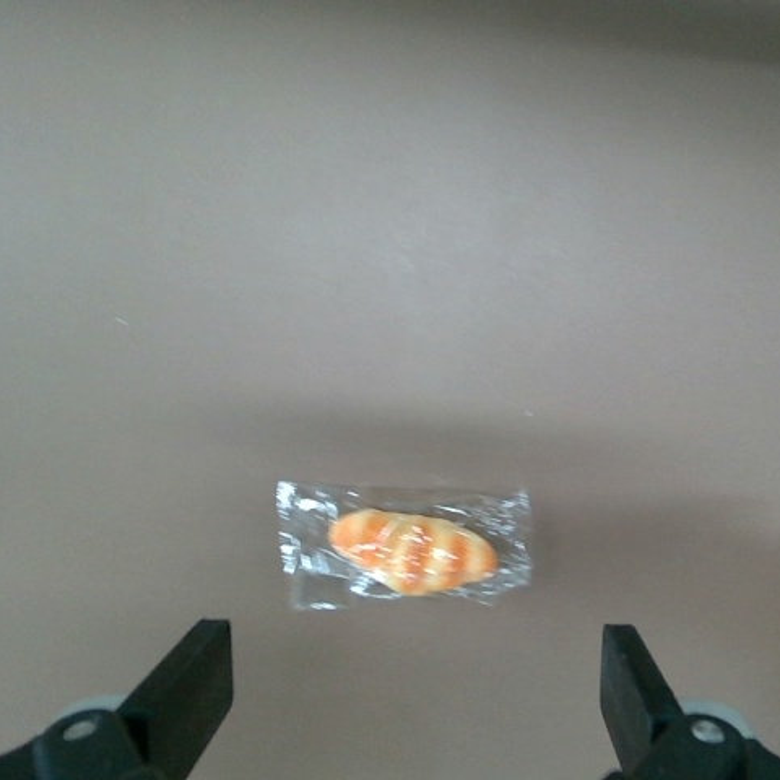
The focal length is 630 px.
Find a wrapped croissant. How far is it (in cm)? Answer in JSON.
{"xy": [408, 548], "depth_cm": 49.5}
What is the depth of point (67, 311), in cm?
50.0
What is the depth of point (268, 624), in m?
0.533
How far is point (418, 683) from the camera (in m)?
0.543
